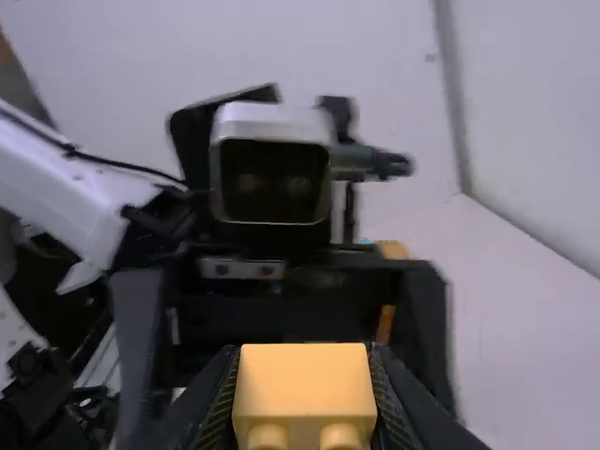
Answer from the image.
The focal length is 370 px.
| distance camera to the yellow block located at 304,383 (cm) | 8.4 |
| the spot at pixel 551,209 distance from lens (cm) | 59.1 |
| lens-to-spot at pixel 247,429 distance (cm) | 8.0 |
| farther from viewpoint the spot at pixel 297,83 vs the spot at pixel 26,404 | spot at pixel 297,83 |
